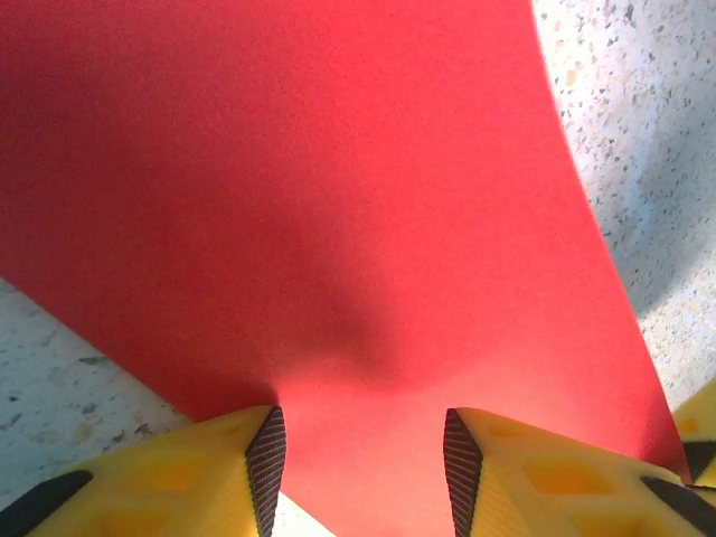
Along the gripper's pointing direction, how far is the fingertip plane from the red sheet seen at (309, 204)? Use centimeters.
Approx. 0.8 centimeters.
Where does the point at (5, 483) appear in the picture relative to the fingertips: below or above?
Below.
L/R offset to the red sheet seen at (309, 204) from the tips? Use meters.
0.010 meters left.
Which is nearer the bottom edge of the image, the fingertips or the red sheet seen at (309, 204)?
The fingertips.
